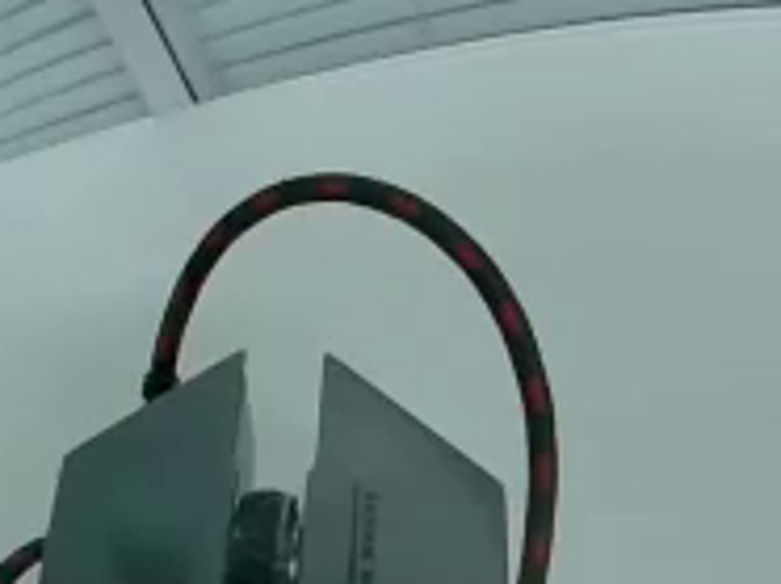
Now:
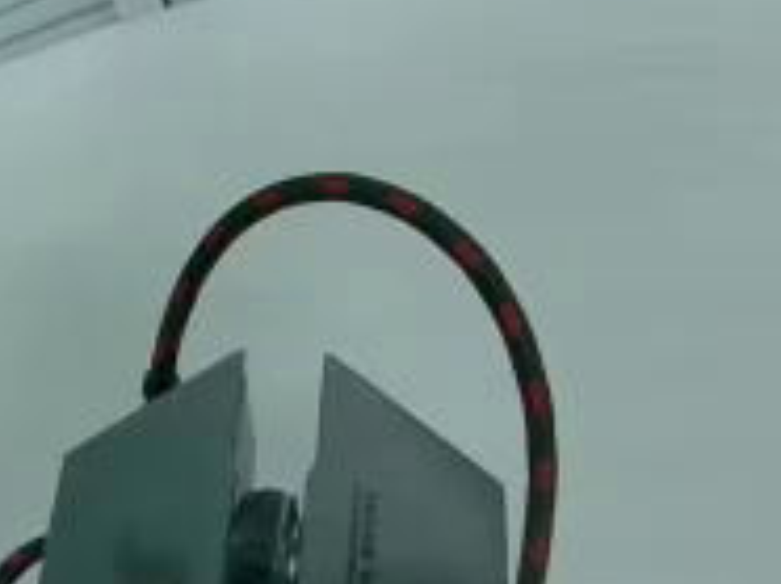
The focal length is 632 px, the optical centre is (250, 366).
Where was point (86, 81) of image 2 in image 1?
[111, 151]
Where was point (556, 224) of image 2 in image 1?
[563, 301]
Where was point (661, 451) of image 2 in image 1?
[660, 516]
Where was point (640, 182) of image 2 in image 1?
[640, 257]
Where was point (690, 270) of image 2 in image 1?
[687, 343]
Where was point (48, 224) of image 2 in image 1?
[84, 297]
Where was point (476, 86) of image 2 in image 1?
[485, 161]
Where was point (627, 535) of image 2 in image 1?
out of view
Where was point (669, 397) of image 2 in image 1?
[667, 465]
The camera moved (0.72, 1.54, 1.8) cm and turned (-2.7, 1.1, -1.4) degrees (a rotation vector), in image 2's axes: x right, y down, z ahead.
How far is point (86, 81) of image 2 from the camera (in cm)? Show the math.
Match in image 1: (111, 151)
Lens distortion: too large to triangulate
Depth ≈ 34.7 cm
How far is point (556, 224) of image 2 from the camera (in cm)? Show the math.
Match in image 1: (563, 301)
Lens distortion: too large to triangulate
Depth ≈ 18.4 cm
